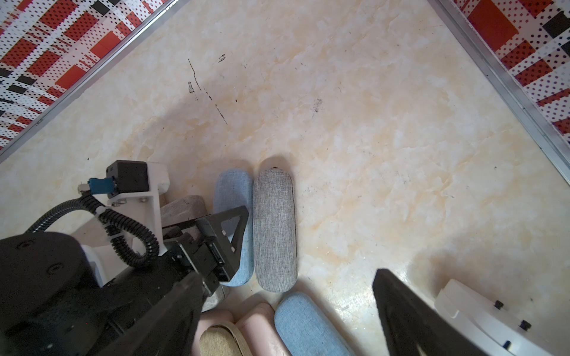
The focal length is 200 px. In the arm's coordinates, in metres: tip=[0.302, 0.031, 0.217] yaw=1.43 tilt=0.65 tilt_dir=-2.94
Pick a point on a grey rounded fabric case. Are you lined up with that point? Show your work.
Grey rounded fabric case: at (274, 204)
Where the gripper would land if lowered vertically: (322, 232)
Gap right in the image ≈ -0.066 m
Gap up in the image ≈ 0.038 m
Image right, in the arm's axes = (cos(yaw), sin(yaw)) = (cos(1.43), sin(1.43)) = (0.140, 0.990)
Image up, in the arm's axes = (-sin(yaw), cos(yaw)) = (-0.990, 0.140)
Move = gap right · image right + gap up · image up = -0.066 · (0.140, 0.990) + 0.038 · (-0.990, 0.140) = (-0.047, -0.060) m
Goal = tip + move = (0.302, 0.031) + (-0.047, -0.060) = (0.255, -0.029) m
Distance to move = √((-0.047)² + (-0.060)²) = 0.076 m
Lined up (within 0.02 m)? 0.076 ≥ 0.02, so no
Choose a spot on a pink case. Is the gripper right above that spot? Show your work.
Pink case: at (256, 325)
Where the gripper would land if lowered vertically: (322, 232)
Gap right in the image ≈ -0.092 m
Gap up in the image ≈ -0.119 m
Image right, in the arm's axes = (cos(yaw), sin(yaw)) = (cos(1.43), sin(1.43)) = (0.140, 0.990)
Image up, in the arm's axes = (-sin(yaw), cos(yaw)) = (-0.990, 0.140)
Move = gap right · image right + gap up · image up = -0.092 · (0.140, 0.990) + (-0.119) · (-0.990, 0.140) = (0.105, -0.108) m
Goal = tip + move = (0.302, 0.031) + (0.105, -0.108) = (0.407, -0.077) m
Distance to move = √(0.105² + (-0.108)²) = 0.151 m
Lined up (within 0.02 m)? 0.151 ≥ 0.02, so no
